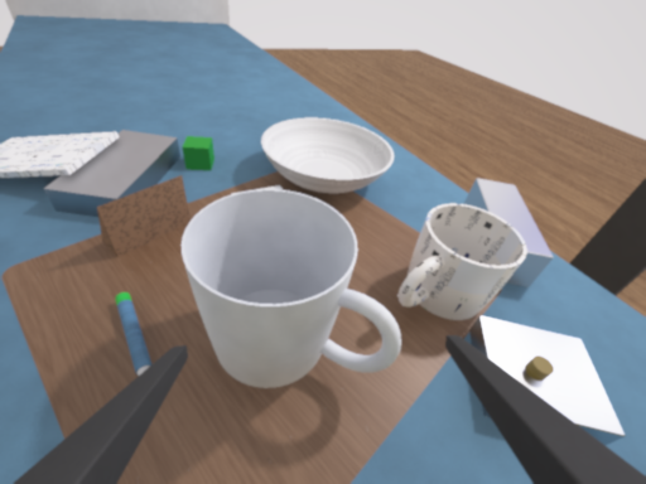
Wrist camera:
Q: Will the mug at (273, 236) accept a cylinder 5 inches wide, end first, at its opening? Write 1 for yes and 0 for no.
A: 0
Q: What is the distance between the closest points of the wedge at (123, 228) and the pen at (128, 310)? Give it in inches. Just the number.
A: 2
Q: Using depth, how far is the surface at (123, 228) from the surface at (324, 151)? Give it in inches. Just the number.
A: 11
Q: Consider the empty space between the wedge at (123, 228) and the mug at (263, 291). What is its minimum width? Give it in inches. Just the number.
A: 4
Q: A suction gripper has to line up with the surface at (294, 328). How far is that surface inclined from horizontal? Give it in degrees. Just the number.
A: 87
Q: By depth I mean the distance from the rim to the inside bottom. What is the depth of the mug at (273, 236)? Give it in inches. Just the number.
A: 4
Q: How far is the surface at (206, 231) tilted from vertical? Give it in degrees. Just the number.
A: 2
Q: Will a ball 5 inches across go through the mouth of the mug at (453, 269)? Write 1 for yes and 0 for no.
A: 0
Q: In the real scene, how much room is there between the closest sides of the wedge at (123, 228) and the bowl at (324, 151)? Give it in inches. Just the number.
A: 4
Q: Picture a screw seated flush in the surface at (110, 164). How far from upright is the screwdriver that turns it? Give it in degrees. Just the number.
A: 0
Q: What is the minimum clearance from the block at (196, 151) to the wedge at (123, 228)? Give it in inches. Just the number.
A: 3
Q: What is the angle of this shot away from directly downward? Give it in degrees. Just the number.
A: 49
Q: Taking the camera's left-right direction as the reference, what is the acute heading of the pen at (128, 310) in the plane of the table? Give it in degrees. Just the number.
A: 56
